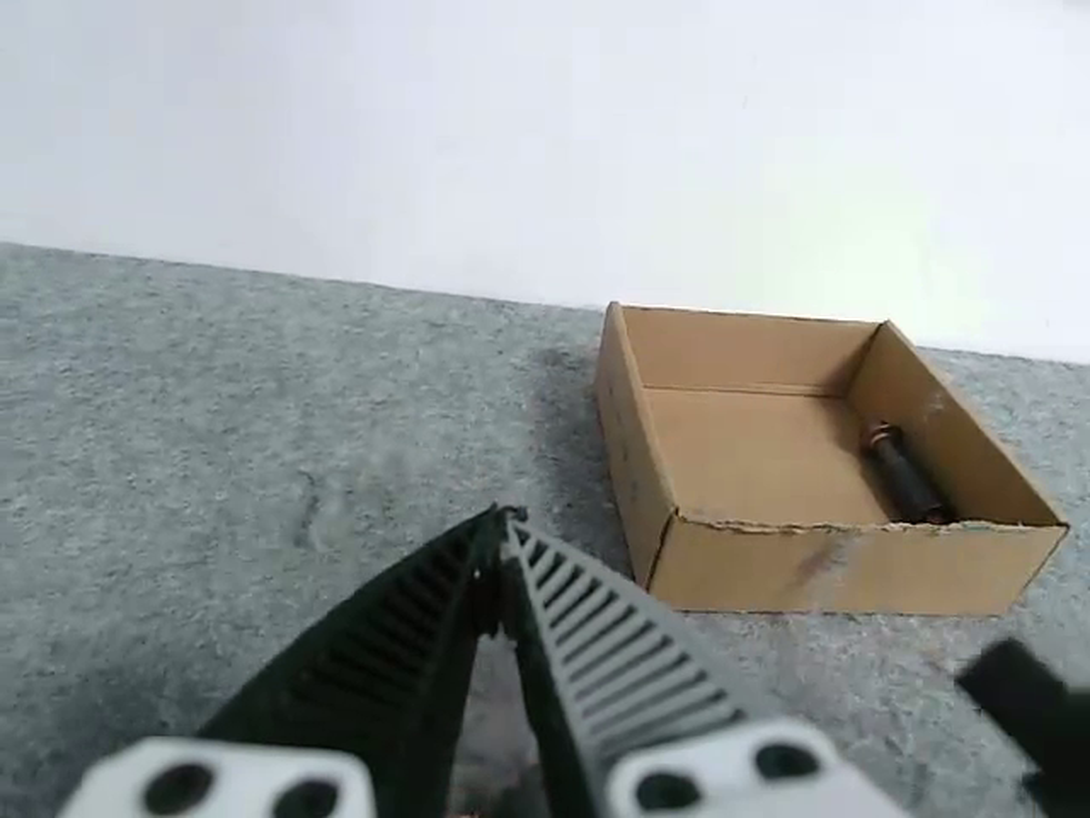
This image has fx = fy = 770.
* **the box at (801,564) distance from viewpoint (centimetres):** 27.3
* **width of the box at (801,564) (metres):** 0.161
